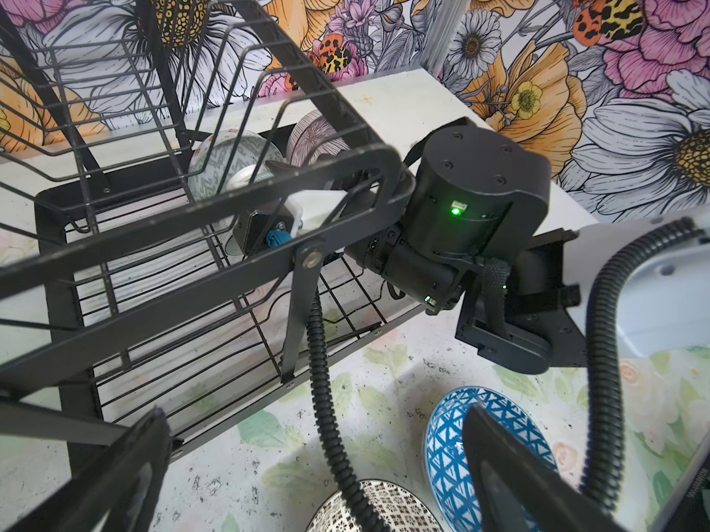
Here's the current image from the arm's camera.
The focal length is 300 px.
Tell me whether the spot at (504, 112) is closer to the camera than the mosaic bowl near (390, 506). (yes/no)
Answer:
no
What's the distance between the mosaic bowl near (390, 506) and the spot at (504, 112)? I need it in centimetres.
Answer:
They're about 71.6 cm apart.
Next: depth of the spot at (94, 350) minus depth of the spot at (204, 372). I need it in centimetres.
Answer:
I'd say -21.7 cm.
